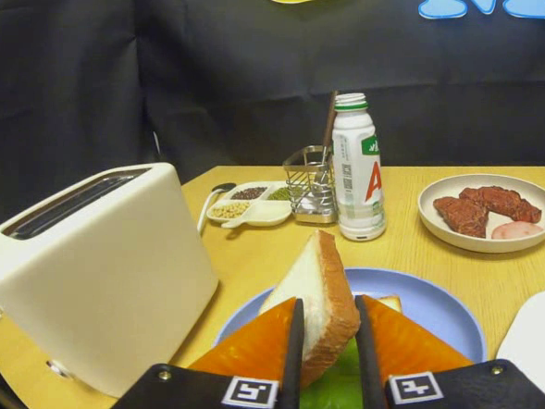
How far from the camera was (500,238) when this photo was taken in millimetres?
275

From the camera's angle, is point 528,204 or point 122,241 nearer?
point 122,241

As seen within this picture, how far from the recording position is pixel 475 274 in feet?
0.841

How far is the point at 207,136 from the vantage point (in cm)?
84.0

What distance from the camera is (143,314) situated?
0.698ft

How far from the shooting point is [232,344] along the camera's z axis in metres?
0.102

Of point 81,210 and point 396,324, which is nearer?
point 396,324

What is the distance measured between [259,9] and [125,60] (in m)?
0.497

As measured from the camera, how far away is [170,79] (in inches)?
31.92

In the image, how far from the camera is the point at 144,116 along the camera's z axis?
91.2cm

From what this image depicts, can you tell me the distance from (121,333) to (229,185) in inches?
18.97

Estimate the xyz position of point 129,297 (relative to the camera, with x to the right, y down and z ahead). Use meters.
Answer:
(-0.114, 0.084, 0.202)

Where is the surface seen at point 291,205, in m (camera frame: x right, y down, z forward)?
(0.030, 0.003, 0.460)

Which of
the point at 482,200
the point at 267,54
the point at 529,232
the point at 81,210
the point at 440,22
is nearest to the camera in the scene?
the point at 81,210

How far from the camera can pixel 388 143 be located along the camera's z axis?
62.8cm

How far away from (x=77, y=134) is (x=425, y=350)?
94.8 cm

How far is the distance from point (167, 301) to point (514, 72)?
752 mm

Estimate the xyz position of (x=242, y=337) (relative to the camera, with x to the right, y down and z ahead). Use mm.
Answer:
(-14, 61, 108)

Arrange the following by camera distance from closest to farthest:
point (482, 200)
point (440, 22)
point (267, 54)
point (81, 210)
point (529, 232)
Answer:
point (81, 210)
point (529, 232)
point (482, 200)
point (440, 22)
point (267, 54)

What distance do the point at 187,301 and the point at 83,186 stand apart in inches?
6.71

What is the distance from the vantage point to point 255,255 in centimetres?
40.1

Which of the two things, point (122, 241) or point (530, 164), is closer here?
point (122, 241)

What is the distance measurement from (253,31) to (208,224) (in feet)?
1.819
